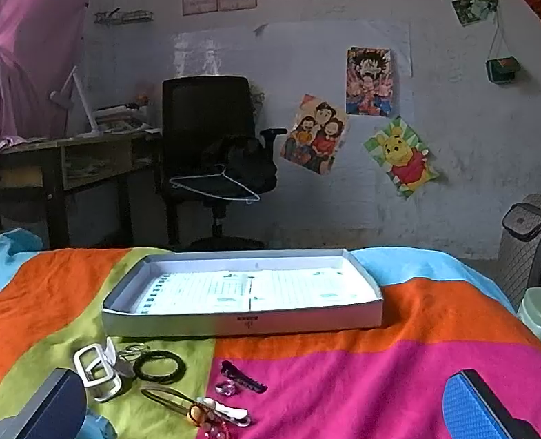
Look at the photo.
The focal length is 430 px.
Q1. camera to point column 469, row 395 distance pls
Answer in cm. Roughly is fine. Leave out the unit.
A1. 9

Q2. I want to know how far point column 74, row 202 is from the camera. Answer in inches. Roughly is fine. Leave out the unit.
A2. 74

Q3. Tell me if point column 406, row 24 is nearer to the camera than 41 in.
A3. no

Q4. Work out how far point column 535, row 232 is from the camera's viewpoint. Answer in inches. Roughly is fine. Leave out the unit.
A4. 46

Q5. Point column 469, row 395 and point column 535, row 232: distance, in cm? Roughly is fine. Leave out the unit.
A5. 134

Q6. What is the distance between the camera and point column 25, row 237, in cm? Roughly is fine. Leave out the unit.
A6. 91

